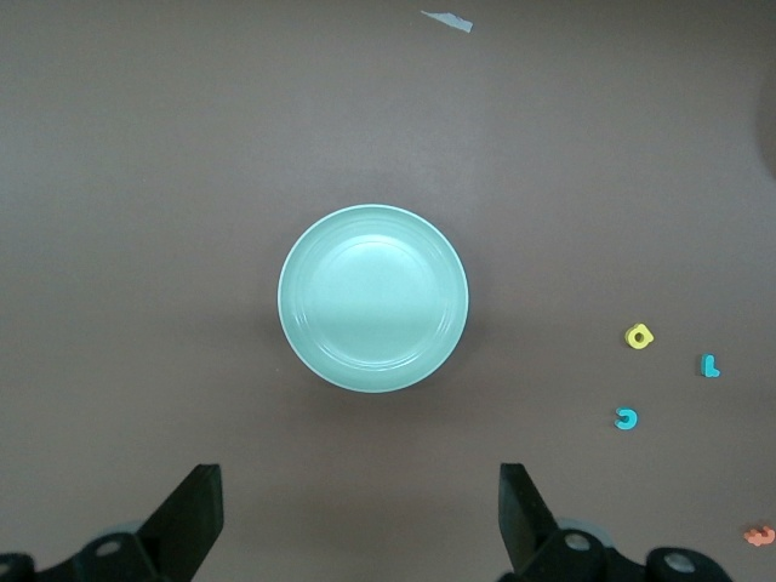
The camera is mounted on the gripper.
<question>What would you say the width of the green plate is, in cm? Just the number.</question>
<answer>19.7</answer>
